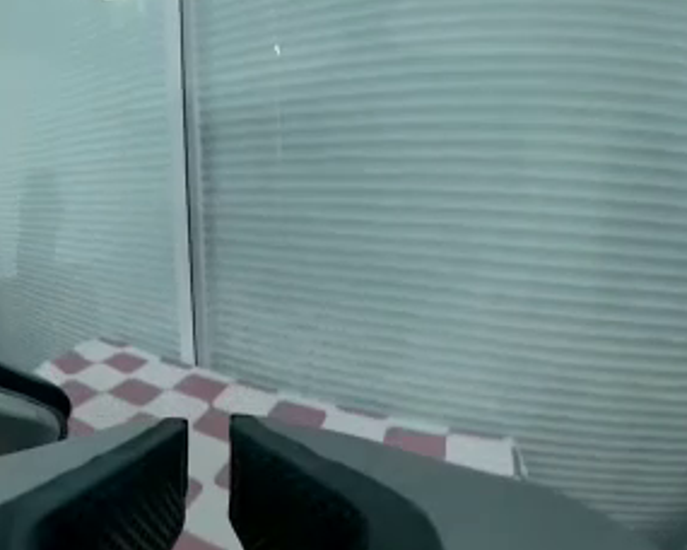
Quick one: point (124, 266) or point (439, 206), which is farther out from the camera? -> Point (124, 266)
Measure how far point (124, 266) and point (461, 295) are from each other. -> 62.6 centimetres
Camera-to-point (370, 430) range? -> 54.2 centimetres
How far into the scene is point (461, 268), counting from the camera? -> 53.2 centimetres
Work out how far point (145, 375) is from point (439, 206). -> 56.4 centimetres
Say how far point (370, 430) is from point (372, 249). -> 26.4 centimetres
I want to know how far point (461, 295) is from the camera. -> 54.1 centimetres
